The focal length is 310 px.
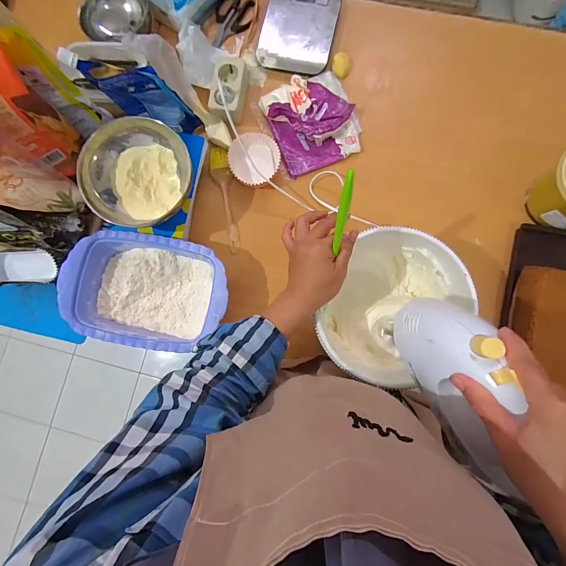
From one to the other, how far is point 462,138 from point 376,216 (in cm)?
22.3

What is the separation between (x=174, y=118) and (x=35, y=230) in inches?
11.48

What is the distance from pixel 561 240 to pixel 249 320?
1.781ft

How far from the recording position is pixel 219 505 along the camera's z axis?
7.44 inches

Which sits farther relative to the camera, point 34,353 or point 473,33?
point 34,353

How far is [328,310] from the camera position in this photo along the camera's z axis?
19.47 inches

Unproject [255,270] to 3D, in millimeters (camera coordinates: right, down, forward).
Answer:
(-51, -24, 566)

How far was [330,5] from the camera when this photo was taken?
0.594m

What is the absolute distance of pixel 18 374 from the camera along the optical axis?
1.378 meters

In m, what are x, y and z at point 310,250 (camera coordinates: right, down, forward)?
(0.033, -0.039, 0.373)

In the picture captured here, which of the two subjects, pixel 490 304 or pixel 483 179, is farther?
pixel 483 179

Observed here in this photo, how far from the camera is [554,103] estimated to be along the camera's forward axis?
51.2 cm

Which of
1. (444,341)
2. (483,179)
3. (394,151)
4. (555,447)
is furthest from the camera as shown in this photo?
(394,151)

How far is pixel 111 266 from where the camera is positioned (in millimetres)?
559

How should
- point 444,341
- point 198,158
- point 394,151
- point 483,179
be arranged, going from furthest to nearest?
point 394,151, point 483,179, point 198,158, point 444,341

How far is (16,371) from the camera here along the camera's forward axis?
1366 mm

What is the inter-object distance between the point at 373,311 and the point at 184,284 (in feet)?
1.067

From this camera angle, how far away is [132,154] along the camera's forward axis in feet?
1.697

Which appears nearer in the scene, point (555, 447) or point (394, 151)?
point (555, 447)

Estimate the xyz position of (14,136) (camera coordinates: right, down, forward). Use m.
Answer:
(-0.401, -0.218, 0.463)

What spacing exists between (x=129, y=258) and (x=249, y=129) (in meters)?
0.330

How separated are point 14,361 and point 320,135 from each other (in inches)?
62.48

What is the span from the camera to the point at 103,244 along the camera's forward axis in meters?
0.535
